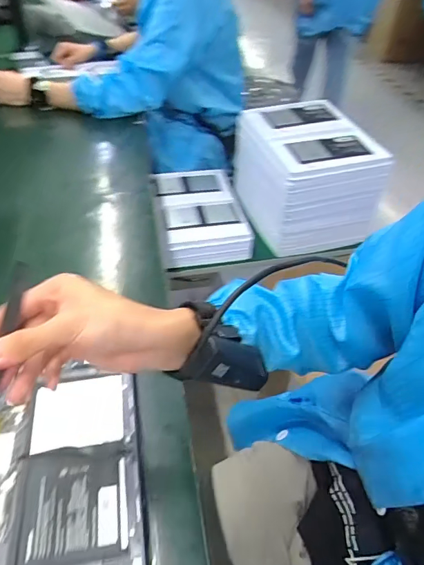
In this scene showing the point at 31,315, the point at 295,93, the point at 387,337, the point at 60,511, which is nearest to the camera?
the point at 31,315

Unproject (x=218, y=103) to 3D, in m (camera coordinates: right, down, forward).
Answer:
(0.019, -0.507, 1.182)

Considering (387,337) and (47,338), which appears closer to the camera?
(47,338)

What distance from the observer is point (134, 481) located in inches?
14.71

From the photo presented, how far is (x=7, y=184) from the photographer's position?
0.802 meters

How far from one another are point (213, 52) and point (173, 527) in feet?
3.503

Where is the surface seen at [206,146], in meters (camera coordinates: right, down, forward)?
(-0.015, -0.404, 1.237)

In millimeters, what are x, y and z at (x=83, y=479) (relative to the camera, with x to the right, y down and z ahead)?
(-115, 176, 372)

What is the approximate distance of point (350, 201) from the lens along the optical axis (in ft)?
3.093

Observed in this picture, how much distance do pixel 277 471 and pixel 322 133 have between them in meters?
0.760

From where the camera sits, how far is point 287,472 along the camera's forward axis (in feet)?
1.781

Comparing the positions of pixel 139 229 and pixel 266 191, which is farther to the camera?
pixel 266 191

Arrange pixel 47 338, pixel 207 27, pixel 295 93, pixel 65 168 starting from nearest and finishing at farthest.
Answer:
pixel 47 338 → pixel 65 168 → pixel 207 27 → pixel 295 93

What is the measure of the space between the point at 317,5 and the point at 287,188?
182.9cm

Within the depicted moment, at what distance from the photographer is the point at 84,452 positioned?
1.266ft

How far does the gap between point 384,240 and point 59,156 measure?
75.3 cm

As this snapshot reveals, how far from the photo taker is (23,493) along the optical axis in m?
0.361

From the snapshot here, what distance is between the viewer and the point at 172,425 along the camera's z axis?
1.453 ft

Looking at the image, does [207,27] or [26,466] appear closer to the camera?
[26,466]

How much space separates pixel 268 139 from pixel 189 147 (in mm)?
302

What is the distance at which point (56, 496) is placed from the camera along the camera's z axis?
0.361 m

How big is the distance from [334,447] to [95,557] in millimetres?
308

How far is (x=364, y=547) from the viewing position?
0.451 metres
